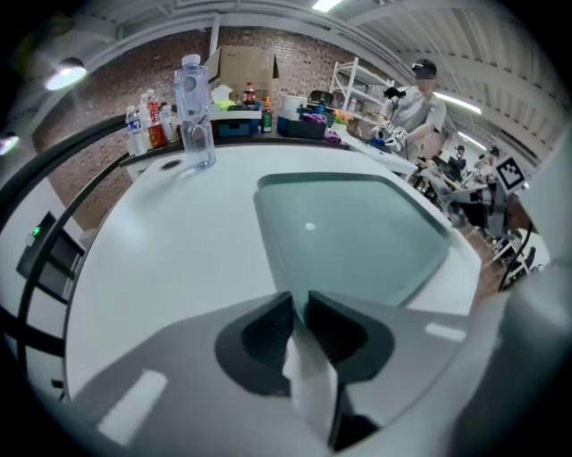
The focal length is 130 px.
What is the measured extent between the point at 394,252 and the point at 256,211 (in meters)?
0.194

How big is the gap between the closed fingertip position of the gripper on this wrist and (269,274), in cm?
3.1

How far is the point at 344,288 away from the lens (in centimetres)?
12.6

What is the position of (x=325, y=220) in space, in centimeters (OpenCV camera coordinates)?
(4.7, -0.9, 17.6)

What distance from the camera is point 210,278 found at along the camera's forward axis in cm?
11.0

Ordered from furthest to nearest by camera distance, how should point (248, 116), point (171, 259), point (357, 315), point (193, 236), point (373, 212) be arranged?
point (248, 116)
point (373, 212)
point (193, 236)
point (171, 259)
point (357, 315)

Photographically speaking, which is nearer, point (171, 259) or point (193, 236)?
point (171, 259)

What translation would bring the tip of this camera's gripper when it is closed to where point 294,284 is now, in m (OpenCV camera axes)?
(-0.004, 0.004, 0.016)

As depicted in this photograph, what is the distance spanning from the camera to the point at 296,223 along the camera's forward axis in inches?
6.57

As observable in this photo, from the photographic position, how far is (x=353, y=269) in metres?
0.138

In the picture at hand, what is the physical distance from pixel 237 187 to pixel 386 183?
0.346 metres

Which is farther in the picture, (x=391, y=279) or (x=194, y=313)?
(x=391, y=279)

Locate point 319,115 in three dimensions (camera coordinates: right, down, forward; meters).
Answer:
(0.144, -0.560, 0.553)

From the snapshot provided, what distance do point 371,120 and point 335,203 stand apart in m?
2.957

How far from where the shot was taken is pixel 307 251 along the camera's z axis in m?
0.146

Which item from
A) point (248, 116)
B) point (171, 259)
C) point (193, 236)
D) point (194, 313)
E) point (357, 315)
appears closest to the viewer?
point (357, 315)

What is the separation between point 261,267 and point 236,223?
67 millimetres

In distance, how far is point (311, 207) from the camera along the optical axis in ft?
0.629

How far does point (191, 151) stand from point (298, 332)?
34.8 centimetres

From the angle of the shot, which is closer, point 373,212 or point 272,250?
point 272,250

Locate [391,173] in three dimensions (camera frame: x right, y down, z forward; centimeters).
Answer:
(36.9, -19.4, 40.3)

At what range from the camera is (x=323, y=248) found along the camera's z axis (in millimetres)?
149

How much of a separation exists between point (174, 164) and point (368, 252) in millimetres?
450

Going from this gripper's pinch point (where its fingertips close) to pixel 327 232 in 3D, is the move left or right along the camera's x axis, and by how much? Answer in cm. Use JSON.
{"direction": "right", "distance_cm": 3.7}

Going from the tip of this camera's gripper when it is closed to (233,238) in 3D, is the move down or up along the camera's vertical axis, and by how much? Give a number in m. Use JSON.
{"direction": "up", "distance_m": 0.040}

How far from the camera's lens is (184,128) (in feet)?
0.598

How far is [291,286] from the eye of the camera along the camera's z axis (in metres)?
0.125
